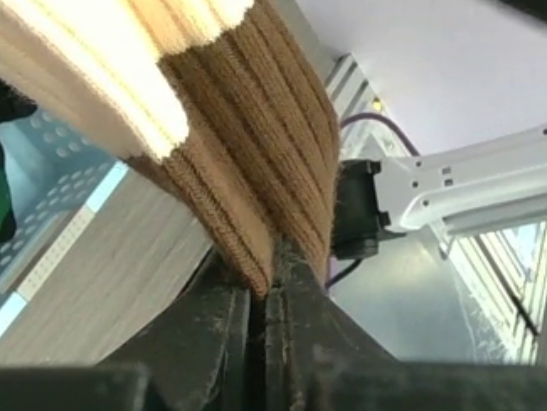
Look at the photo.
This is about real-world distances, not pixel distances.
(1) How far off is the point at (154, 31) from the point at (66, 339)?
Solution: 47.9 centimetres
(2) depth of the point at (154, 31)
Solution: 11.3 centimetres
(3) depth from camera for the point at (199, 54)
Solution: 11.7 centimetres
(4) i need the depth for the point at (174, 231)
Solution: 65.9 centimetres
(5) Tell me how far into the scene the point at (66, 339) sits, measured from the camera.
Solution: 55.3 centimetres
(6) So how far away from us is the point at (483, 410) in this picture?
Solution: 3.4 centimetres
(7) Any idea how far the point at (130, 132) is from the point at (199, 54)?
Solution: 1.9 centimetres
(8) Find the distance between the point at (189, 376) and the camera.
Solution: 7.7 centimetres
